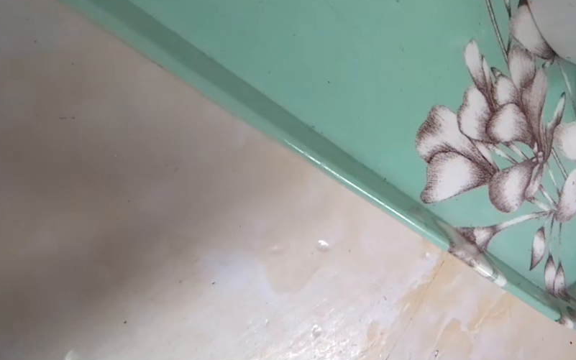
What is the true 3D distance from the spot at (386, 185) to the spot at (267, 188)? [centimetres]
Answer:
It's about 4.0 cm.
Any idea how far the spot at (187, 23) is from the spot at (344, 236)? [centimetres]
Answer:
About 7.6 cm, straight-line.
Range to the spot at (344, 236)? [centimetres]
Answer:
Close to 16.2 cm.
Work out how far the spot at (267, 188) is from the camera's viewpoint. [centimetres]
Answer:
Its depth is about 15.1 cm.
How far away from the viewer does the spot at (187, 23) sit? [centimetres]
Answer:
It's 13.6 cm away.
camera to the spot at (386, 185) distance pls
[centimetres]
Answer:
Maybe 16.1 cm.
